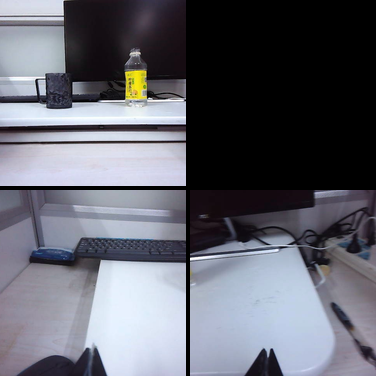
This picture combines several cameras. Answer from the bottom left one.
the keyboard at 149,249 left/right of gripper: right
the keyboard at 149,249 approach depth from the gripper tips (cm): 38.9
